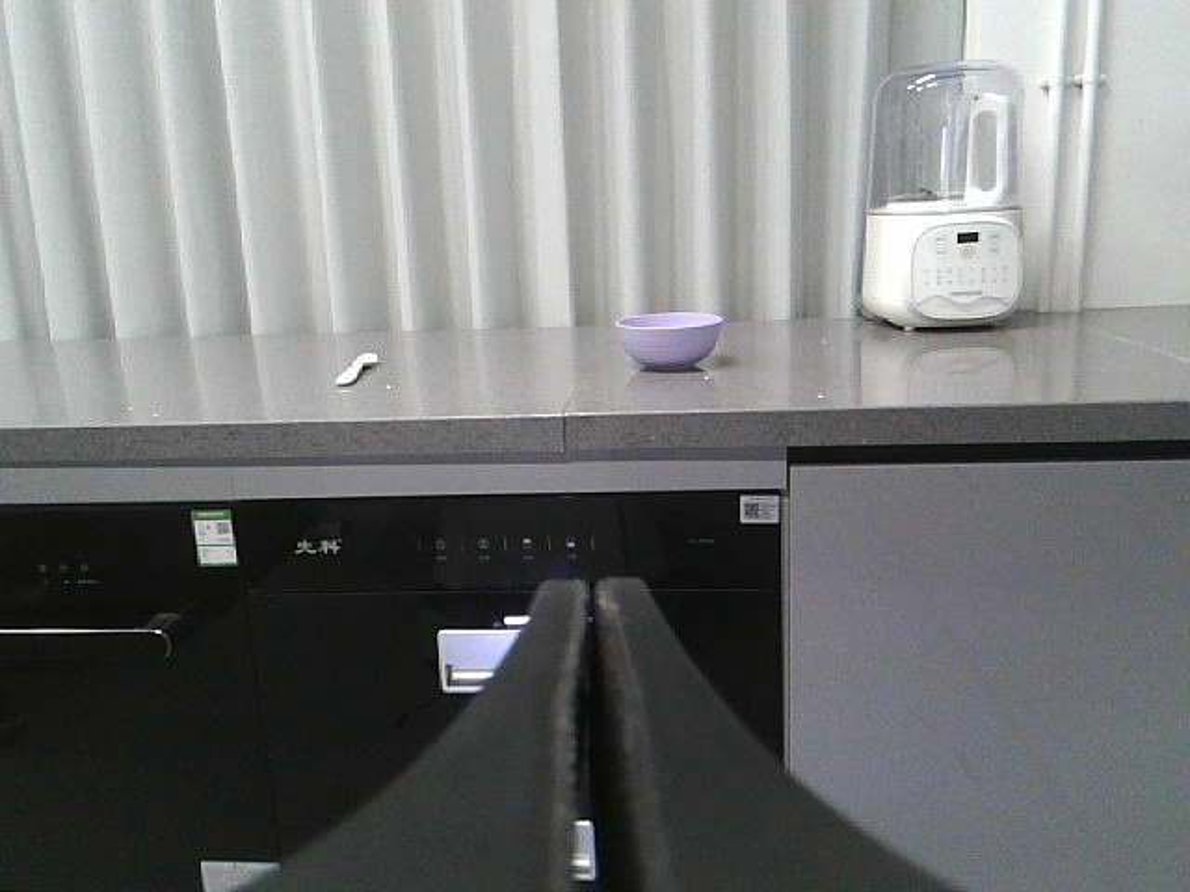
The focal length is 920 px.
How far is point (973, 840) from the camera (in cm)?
103.3
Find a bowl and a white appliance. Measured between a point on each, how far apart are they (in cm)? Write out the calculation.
Bowl: pixel (666, 342), depth ~ 110.0 cm
White appliance: pixel (943, 212), depth ~ 129.9 cm
Gap in the image plane ~ 44.6 cm
Depth gap = 129.9 - 110.0 = 19.9 cm
Straight-line distance = sqrt(gap in the image plane**2 + depth gap**2) = sqrt(44.6**2 + 19.9**2) = 48.8 cm
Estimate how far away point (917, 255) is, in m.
1.282
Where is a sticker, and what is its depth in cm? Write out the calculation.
Pixel: (212, 524)
Edges: (210, 510), (218, 565)
Apparent size = sqrt((218 - 210)**2 + (565 - 510)**2) = 56 px
True size ~ 6.3 cm
Distance from the camera = focal length * true size / apparent size = 920 * 6.3 / 56 = 103.5 cm
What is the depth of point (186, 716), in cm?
107.5
